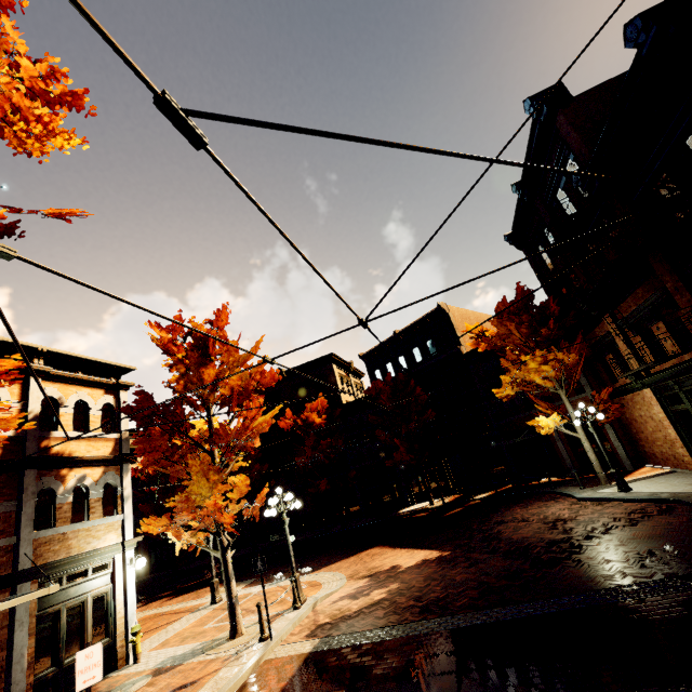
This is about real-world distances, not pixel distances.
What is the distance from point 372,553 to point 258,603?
8.39m

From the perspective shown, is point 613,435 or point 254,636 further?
point 613,435

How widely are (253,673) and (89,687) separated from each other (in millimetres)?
4034

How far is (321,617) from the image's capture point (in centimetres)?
1010

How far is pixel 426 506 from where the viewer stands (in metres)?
25.6

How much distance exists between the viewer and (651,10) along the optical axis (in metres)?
7.88

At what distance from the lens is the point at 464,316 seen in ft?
98.6

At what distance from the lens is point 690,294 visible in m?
10.4

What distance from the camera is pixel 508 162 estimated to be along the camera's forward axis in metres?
2.29

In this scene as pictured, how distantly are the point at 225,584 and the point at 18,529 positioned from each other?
18.7 ft

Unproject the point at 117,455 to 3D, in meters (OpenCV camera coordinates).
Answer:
(-8.12, 3.90, 12.29)

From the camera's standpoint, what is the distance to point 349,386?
38125mm

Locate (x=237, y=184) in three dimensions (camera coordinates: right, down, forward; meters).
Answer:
(-0.60, -0.89, 1.90)

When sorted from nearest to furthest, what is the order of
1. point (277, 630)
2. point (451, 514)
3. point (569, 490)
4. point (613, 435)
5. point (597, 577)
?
1. point (597, 577)
2. point (277, 630)
3. point (569, 490)
4. point (613, 435)
5. point (451, 514)

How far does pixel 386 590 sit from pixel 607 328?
15188mm

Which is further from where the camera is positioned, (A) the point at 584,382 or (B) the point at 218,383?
(A) the point at 584,382

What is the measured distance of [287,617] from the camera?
1052cm

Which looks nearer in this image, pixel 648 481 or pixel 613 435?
pixel 648 481

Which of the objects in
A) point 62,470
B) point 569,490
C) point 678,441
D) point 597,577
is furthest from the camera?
point 569,490

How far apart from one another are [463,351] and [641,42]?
2046 cm

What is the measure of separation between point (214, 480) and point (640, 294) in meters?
16.6

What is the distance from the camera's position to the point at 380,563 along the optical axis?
46.8 ft

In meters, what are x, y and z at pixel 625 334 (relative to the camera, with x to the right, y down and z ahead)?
(12.14, -0.49, 15.02)
